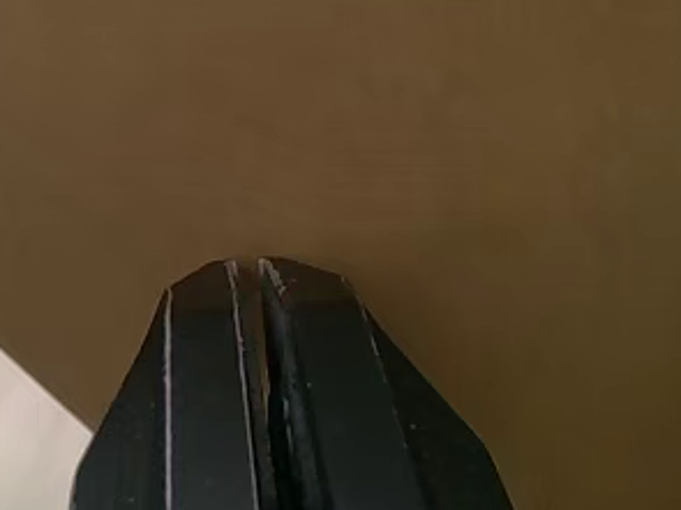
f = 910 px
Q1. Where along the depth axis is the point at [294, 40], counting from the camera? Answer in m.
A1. 0.086

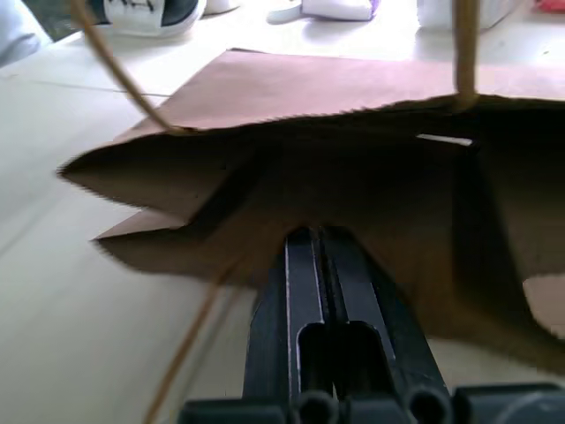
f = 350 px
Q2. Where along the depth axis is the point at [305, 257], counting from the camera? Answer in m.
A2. 0.076

